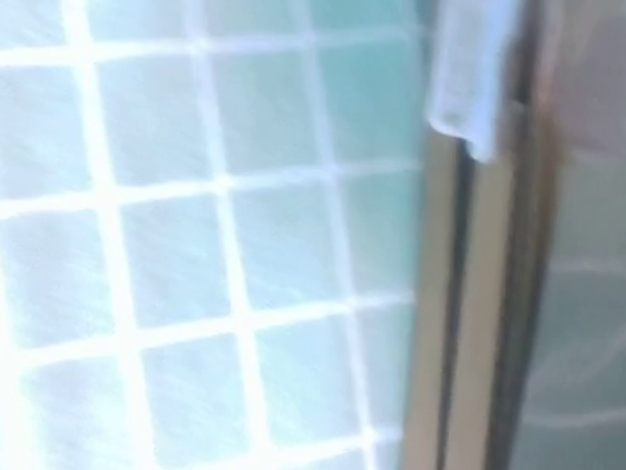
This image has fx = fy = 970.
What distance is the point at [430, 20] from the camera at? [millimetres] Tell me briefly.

I'd estimate 369mm.

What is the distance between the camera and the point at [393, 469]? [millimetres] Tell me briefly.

I'd estimate 350mm.

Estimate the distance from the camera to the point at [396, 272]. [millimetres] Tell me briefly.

I'd estimate 358mm.

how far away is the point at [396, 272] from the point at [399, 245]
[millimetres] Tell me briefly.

Just about 10mm.

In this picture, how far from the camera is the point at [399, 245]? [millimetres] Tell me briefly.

Roughly 359mm.

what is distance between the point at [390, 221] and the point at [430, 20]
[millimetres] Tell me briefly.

79mm

